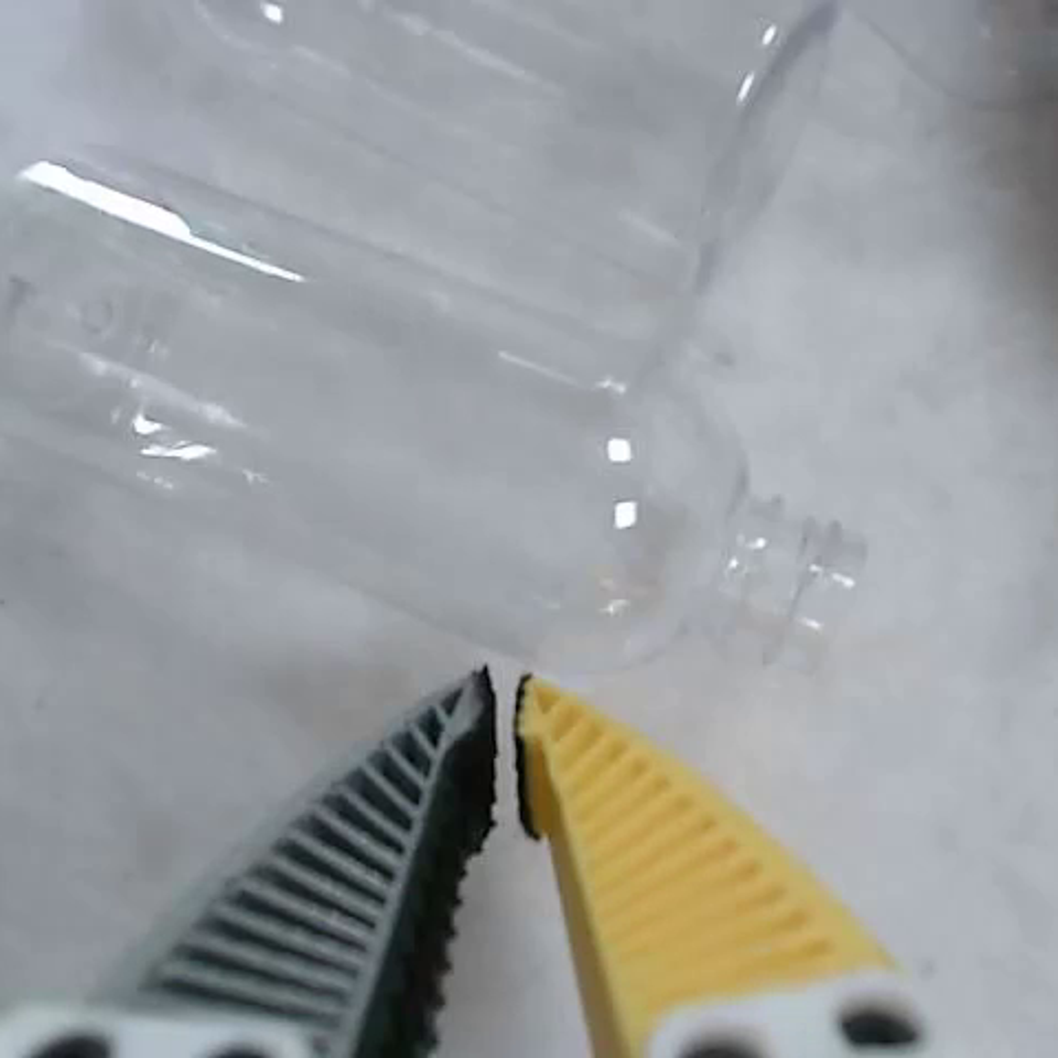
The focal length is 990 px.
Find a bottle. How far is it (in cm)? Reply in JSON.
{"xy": [331, 402], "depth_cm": 14.9}
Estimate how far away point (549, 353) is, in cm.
14.7
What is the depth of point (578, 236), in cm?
14.9
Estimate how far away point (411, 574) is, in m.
0.144
